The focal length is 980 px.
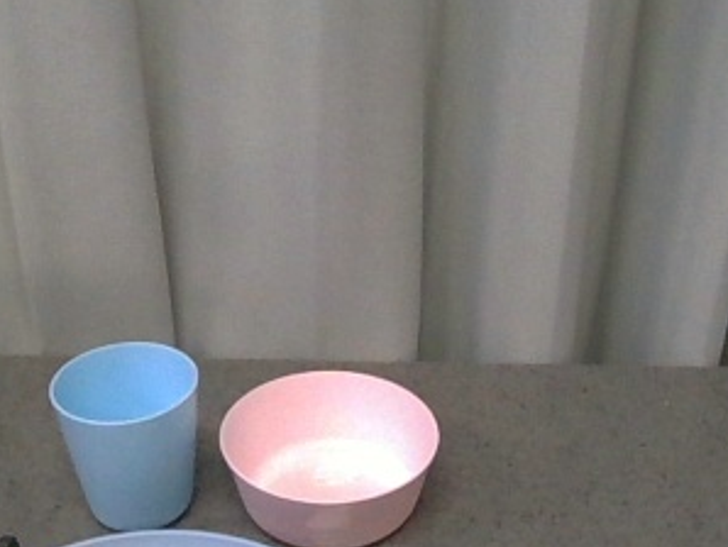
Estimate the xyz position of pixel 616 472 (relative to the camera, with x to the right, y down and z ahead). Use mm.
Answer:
(150, 119, 576)

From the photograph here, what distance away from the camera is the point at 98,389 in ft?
1.756

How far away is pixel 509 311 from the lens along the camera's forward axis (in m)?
0.683

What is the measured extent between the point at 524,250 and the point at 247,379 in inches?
8.11

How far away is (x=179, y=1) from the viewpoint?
583 mm

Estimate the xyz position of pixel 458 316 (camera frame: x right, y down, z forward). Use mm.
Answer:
(67, 31, 701)

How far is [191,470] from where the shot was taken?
0.531 meters

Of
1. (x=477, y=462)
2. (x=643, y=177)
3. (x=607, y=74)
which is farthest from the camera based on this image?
(x=643, y=177)

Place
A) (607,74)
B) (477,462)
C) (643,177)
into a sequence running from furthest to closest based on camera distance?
1. (643,177)
2. (607,74)
3. (477,462)

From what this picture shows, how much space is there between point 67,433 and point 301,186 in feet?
0.723

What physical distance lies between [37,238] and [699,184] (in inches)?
17.05

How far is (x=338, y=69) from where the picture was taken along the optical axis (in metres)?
0.582

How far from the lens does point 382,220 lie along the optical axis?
641 millimetres

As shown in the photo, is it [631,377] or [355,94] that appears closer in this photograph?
[355,94]

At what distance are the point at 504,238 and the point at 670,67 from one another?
5.82 inches

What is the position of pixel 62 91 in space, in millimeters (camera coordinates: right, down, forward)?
(-180, -108, 581)

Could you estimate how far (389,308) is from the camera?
67.6 centimetres

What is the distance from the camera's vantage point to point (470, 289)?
2.260 ft

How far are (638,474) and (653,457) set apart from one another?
0.070ft

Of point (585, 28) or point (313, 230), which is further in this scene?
point (313, 230)

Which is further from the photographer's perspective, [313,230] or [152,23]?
[313,230]

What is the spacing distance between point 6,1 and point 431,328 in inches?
13.90

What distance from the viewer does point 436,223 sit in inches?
26.45
